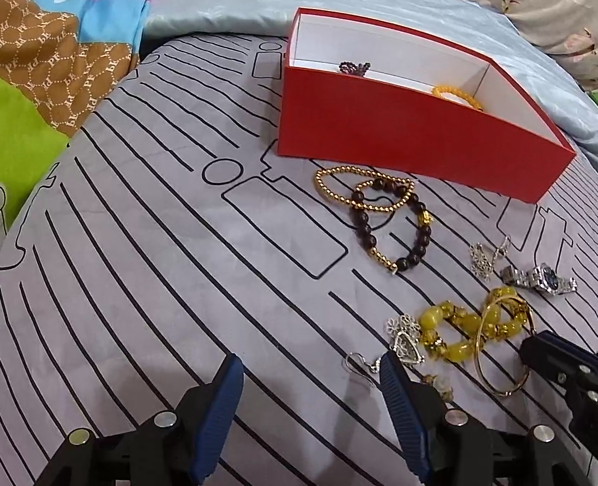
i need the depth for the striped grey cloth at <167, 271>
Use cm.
14.9 cm
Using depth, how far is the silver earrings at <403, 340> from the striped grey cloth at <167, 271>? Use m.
0.124 m
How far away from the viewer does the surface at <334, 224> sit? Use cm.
17.8 cm
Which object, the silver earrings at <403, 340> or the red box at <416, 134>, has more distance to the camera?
the red box
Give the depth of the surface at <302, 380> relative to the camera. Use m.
0.129 m
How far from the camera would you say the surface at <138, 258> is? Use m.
0.151 m
